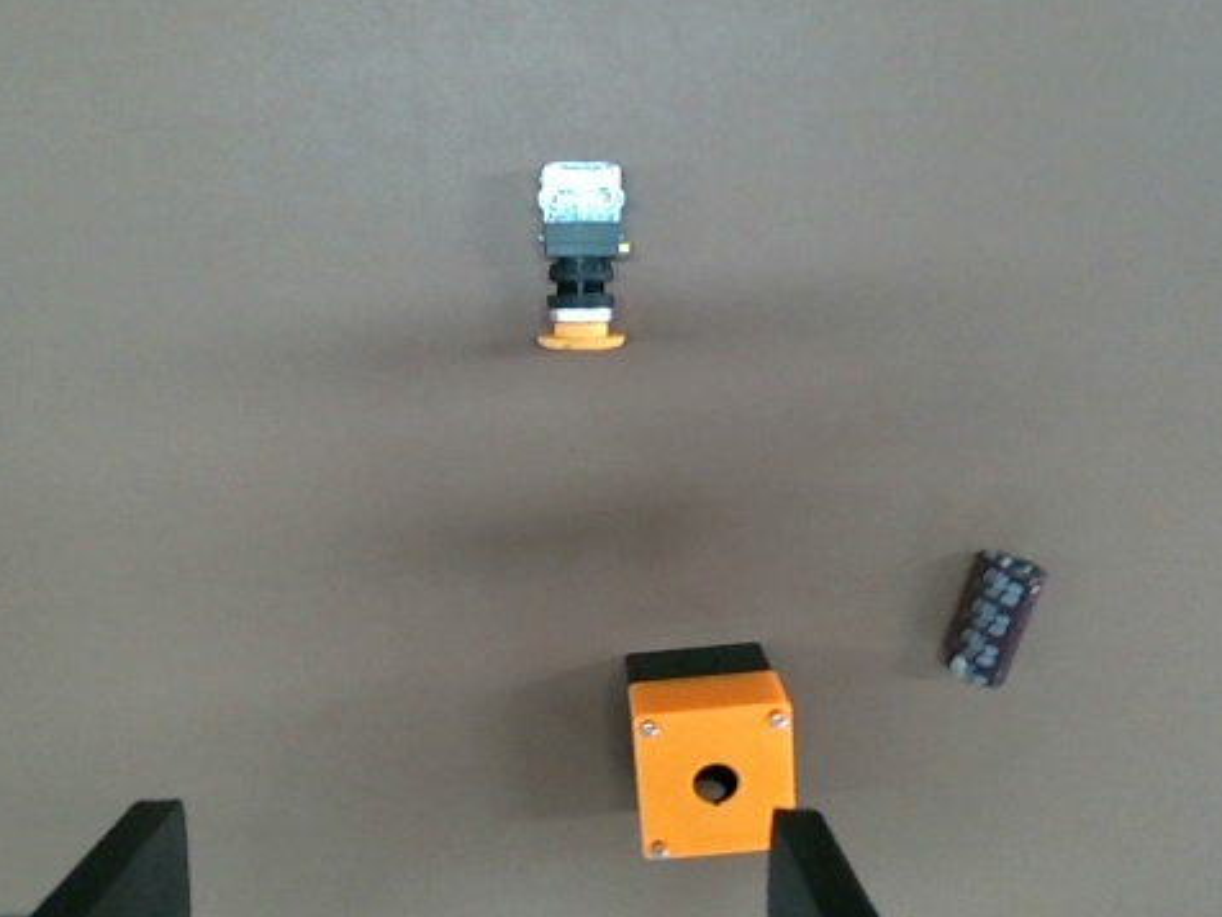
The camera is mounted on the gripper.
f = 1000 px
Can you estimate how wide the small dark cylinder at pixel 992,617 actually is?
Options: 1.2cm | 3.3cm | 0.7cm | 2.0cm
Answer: 3.3cm
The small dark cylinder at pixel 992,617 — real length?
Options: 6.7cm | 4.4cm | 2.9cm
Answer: 6.7cm
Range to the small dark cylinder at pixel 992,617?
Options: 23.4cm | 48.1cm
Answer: 48.1cm
